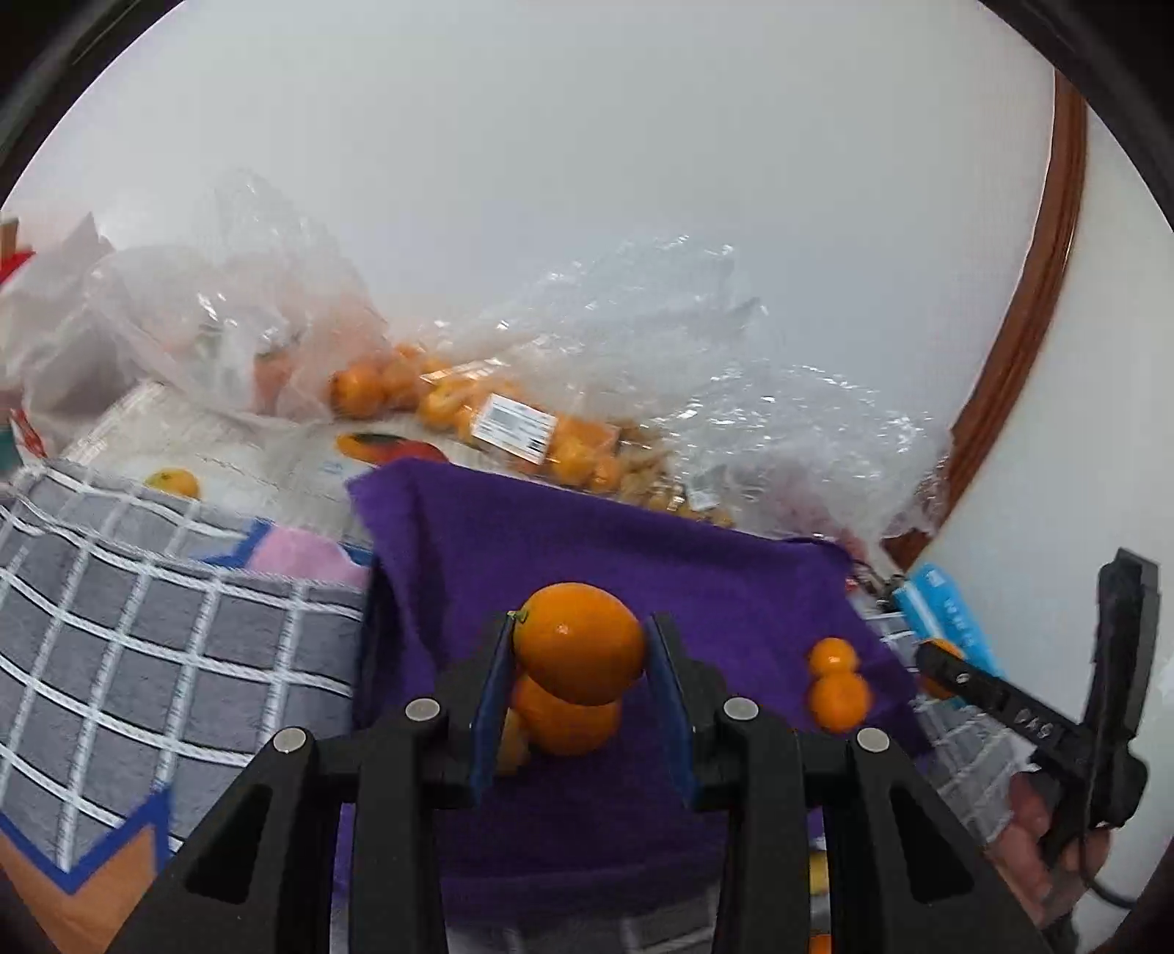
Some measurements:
[request] What's the grasp width for the large orange at 577,641 (inches)? Number only.
[reply] 1.3
[request] If you measured from the camera, would the large orange at 577,641 or the purple towel at 593,833 be closer?
[reply] large orange
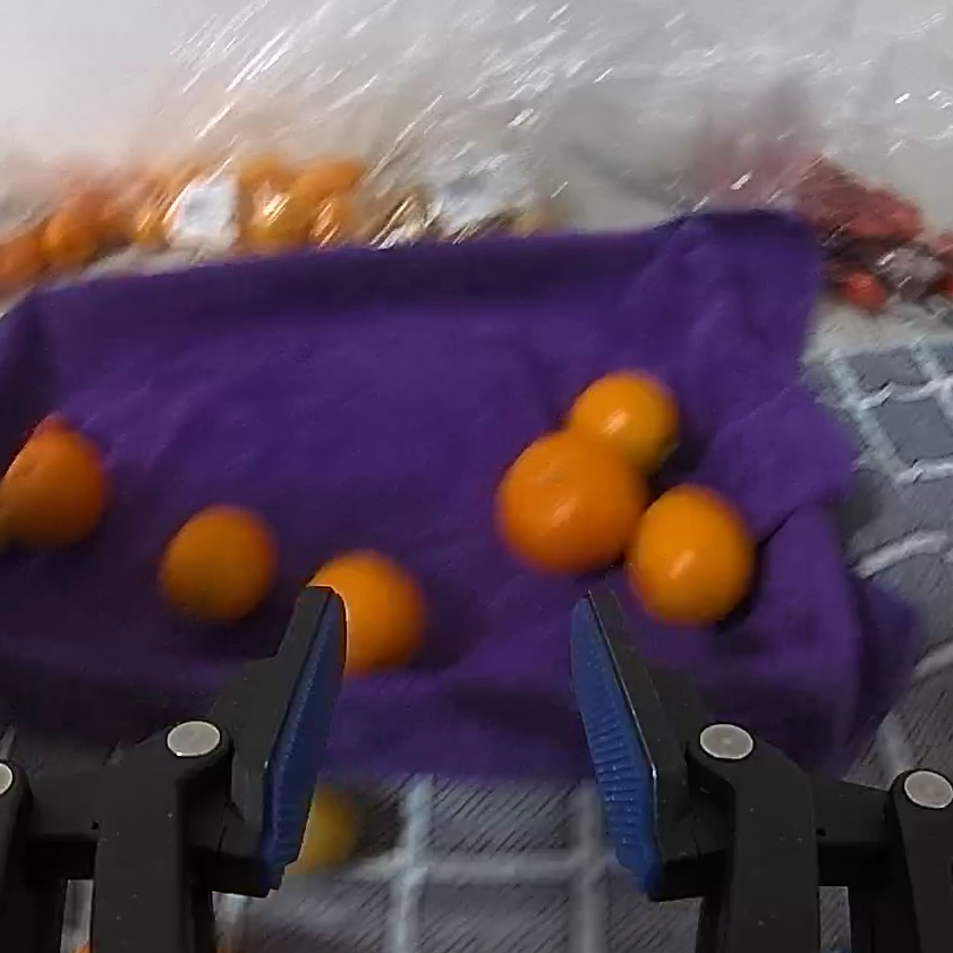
[request] What's the grasp width for the orange at 570,501 (inches)? Number only.
[reply] 1.5
